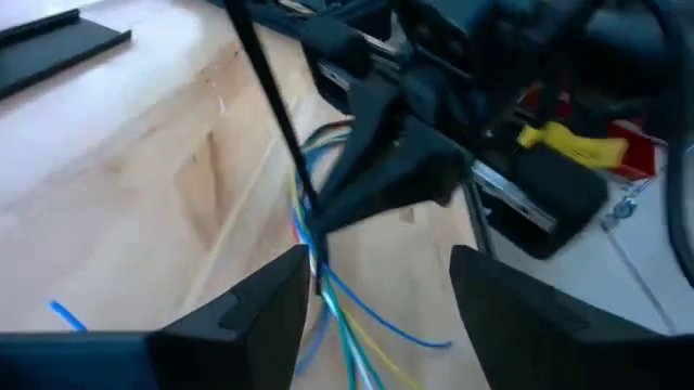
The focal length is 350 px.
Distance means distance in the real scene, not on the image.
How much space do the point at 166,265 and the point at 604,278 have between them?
240.6 cm

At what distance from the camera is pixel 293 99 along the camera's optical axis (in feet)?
1.265

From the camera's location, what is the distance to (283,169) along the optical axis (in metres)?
0.292

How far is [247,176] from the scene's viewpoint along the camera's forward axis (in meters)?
0.270

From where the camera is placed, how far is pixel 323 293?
0.219 m

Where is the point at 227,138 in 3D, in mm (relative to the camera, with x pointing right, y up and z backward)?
(-104, 51, -295)

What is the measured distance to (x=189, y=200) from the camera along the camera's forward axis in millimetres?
233

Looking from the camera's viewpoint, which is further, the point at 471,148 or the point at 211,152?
the point at 211,152

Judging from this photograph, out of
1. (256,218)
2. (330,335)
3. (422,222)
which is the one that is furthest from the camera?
(422,222)

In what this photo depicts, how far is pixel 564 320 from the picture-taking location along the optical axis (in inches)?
2.42

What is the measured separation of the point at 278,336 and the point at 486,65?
13.2 cm

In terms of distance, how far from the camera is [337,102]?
0.228 meters

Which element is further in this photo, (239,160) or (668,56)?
(239,160)

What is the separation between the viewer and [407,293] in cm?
24.6

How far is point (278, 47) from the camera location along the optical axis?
0.476 m

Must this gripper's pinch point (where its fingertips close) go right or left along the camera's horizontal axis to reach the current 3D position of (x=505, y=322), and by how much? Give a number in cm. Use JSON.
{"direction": "right", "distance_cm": 2.4}

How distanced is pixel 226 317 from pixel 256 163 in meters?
0.237

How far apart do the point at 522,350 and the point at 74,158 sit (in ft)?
0.881

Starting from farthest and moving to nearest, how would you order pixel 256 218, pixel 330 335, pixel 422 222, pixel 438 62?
pixel 422 222
pixel 256 218
pixel 330 335
pixel 438 62

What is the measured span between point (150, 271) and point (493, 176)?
193mm

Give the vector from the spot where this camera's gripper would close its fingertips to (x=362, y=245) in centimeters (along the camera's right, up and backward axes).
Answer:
(-0.1, -1.6, -15.4)

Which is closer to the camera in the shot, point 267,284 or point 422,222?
point 267,284

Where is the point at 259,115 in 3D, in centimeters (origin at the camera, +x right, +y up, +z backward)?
(-8.7, 8.0, -33.9)

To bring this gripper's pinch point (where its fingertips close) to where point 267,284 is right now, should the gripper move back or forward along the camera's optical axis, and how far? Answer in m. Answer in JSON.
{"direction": "back", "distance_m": 0.034}

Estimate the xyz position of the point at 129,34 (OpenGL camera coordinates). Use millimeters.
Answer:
(-218, 163, -344)

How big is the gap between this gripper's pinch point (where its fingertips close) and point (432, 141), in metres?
0.080
